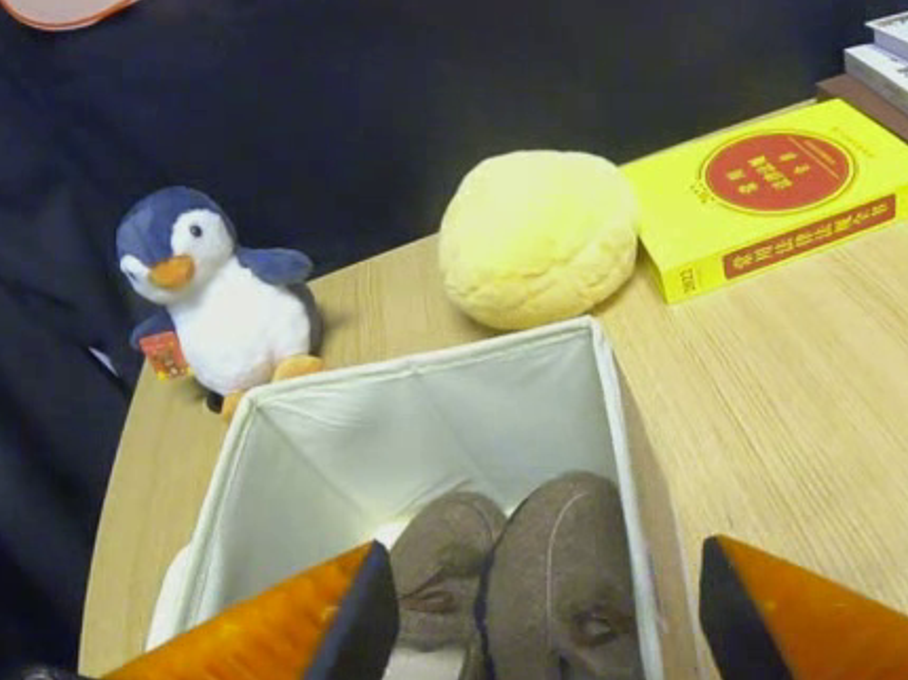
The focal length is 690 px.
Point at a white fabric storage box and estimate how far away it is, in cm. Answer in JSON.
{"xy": [360, 448], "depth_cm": 36.0}
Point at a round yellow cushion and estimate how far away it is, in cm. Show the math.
Location: (539, 239)
Endpoints: (436, 240), (638, 240)
Size in pixels = 638 − 436 = 202 px
Physical size ≈ 15.6 cm
Depth = focal length × physical size ÷ size in pixels = 690 × 15.6 ÷ 202 = 53.3 cm
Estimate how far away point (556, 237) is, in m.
0.500
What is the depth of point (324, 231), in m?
0.812
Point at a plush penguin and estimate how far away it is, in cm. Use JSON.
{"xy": [222, 298], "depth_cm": 52.7}
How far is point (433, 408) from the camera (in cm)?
34.1
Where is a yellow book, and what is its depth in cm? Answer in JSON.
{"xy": [784, 191], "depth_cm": 56.2}
